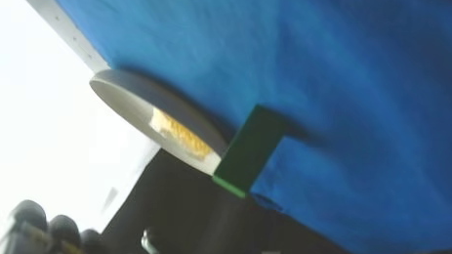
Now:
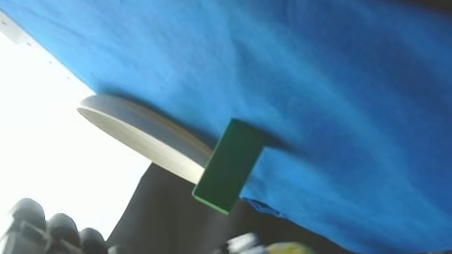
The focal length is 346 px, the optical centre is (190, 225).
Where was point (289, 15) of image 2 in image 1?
[339, 0]
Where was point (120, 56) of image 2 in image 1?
[154, 33]
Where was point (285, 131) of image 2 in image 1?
[308, 119]
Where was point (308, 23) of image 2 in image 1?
[356, 9]
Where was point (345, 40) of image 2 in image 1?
[388, 27]
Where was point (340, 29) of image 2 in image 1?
[386, 16]
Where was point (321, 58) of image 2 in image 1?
[361, 44]
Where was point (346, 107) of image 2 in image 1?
[375, 96]
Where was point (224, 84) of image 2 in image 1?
[256, 67]
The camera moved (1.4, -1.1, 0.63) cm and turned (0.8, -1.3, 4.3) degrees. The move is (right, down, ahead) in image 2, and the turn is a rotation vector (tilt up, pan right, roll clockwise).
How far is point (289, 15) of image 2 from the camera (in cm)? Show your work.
In image 1: (339, 0)
Lens distortion: too large to triangulate
Estimated depth ≈ 8.9 cm
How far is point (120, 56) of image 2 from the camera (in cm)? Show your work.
In image 1: (154, 33)
Lens distortion: too large to triangulate
Estimated depth ≈ 18.1 cm
